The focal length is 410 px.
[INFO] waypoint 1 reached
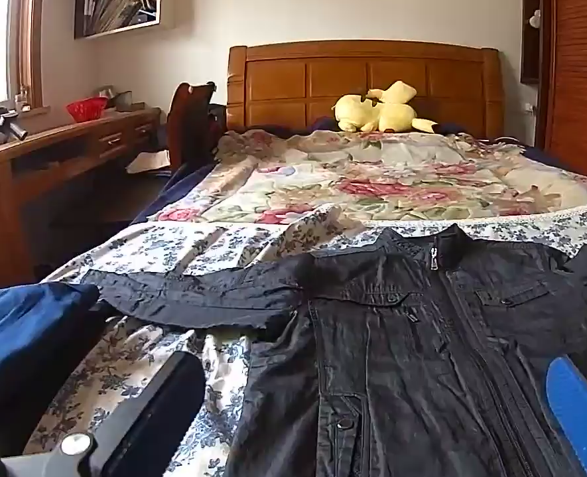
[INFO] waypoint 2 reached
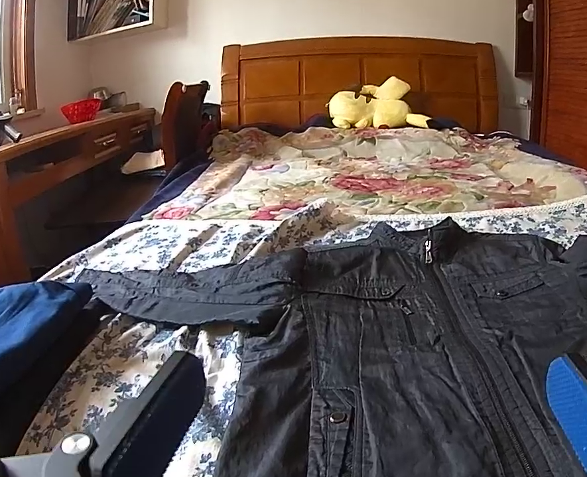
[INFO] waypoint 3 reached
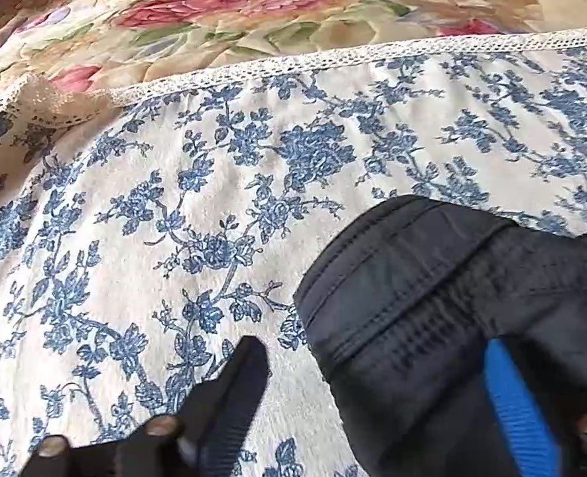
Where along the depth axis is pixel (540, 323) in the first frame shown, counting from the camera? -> Around 19 in
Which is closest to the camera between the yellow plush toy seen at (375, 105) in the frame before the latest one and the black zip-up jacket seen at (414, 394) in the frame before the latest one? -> The black zip-up jacket
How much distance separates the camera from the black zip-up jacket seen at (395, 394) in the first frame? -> Around 15 in
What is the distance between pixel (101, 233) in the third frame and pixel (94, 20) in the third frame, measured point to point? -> Around 23 in
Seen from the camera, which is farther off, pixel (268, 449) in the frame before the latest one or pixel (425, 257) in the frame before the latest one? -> Pixel (425, 257) in the frame before the latest one
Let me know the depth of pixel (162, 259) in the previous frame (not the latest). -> Around 30 in
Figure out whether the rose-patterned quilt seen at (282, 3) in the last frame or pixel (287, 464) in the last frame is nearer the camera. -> Pixel (287, 464) in the last frame
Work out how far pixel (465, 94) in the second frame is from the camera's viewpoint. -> Around 75 in
